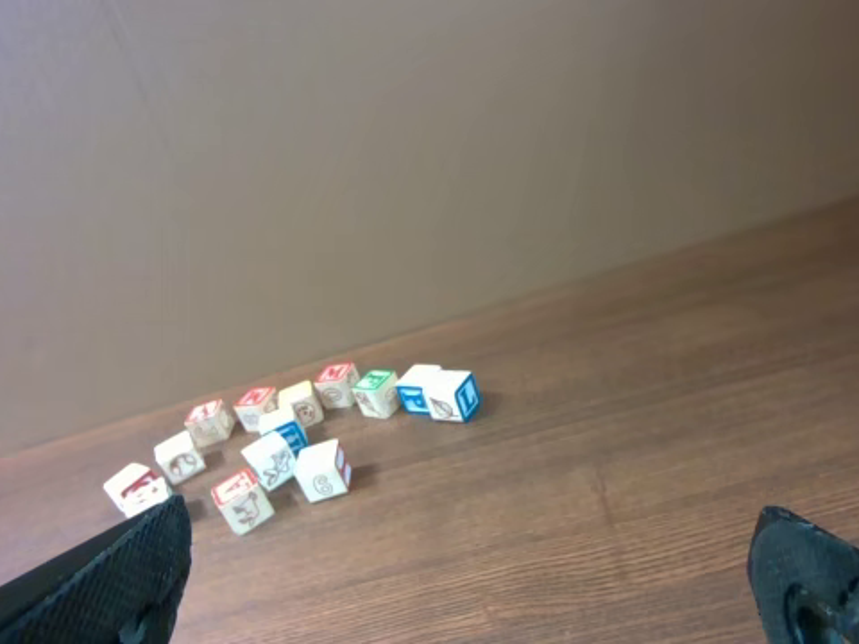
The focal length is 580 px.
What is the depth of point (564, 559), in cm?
31.4
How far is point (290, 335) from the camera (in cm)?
63.7
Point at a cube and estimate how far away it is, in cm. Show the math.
Position in the image: (238, 494)
Edges: (227, 478), (257, 525)
Apparent size = √((257 − 227)² + (525 − 478)²) = 56 px
True size ≈ 4.0 cm
Distance from the camera = focal length × true size ÷ apparent size = 580 × 4.0 ÷ 56 = 41.4 cm
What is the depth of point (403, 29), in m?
0.520
